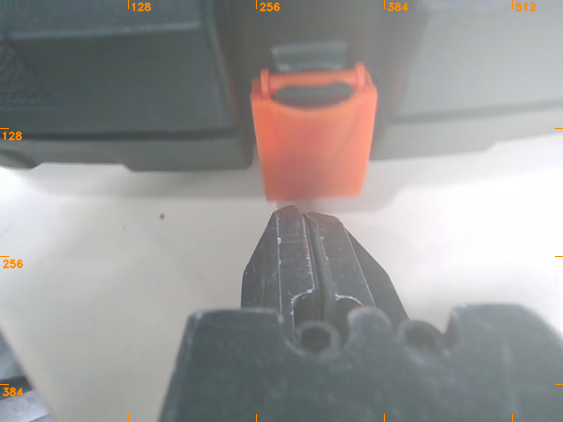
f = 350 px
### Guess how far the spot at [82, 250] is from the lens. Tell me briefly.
0.109 meters.

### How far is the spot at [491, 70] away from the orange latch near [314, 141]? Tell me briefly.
Straight line: 0.035 meters.

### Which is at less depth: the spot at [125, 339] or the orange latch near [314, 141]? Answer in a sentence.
It looks like the orange latch near [314, 141] is nearer.

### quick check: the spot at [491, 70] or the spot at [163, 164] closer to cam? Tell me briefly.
The spot at [491, 70], I think.

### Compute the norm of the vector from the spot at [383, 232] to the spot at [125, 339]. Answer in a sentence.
I'd say 0.079 meters.

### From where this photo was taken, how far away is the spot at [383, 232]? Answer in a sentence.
It's roughly 0.096 meters from the lens.

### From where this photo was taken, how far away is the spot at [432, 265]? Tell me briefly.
Approximately 0.094 meters.

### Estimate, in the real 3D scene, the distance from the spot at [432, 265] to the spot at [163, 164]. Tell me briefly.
Roughly 0.080 meters.

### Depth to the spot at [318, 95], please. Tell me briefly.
Around 0.067 meters.

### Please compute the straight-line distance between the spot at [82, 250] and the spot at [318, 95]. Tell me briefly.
About 0.088 meters, straight-line.

